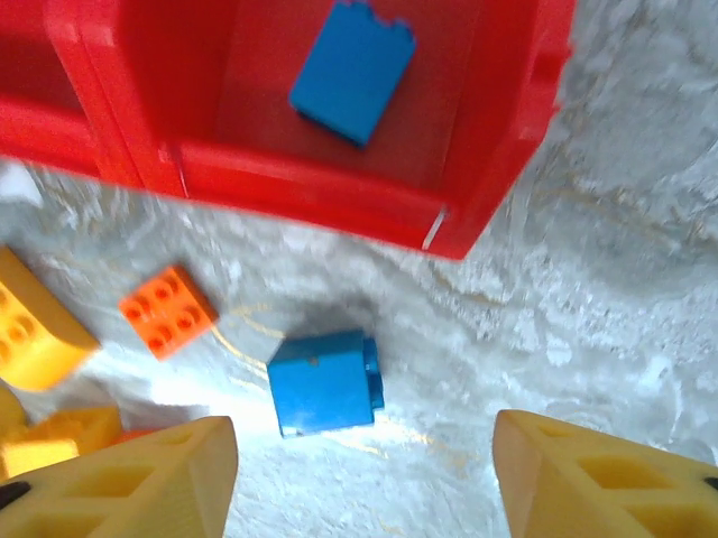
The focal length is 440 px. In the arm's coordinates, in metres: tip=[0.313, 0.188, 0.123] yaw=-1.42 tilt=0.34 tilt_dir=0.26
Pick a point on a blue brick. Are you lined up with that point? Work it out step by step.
Blue brick: pixel (351, 71)
Where the gripper would land: (373, 323)
Error right in the picture ~ -0.004 m
Error up in the picture ~ 0.098 m
Picture right, in the arm's axes = (cos(yaw), sin(yaw)) = (cos(-1.42), sin(-1.42)) = (0.150, -0.989)
Picture up, in the arm's axes = (-sin(yaw), cos(yaw)) = (0.989, 0.150)
Move = error right * picture right + error up * picture up = -0.004 * (0.150, -0.989) + 0.098 * (0.989, 0.150) = (0.096, 0.019) m
Goal = tip + move = (0.313, 0.188) + (0.096, 0.019) = (0.409, 0.207) m
Distance to move = sqrt(0.096**2 + 0.019**2) = 0.098 m
Lined up (within 0.02 m)? 0.098 >= 0.02, so no
